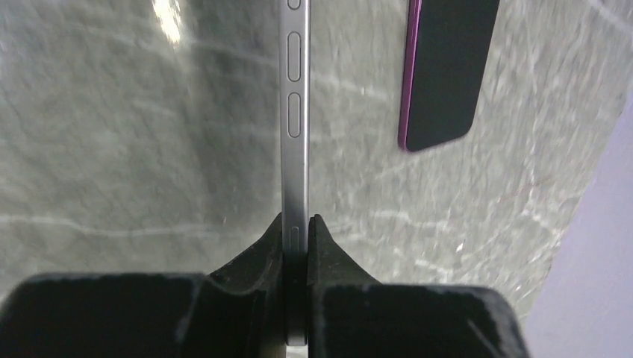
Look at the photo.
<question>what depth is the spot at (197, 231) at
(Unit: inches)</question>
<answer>7.5 inches</answer>
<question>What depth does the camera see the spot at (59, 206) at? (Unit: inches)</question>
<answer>5.9 inches</answer>
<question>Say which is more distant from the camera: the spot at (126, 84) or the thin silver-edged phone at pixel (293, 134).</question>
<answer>The spot at (126, 84)</answer>
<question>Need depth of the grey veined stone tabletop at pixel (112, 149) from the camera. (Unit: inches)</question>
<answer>5.9 inches</answer>
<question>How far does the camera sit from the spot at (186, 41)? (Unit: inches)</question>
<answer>5.7 inches</answer>
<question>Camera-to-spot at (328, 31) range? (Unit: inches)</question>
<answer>6.9 inches</answer>
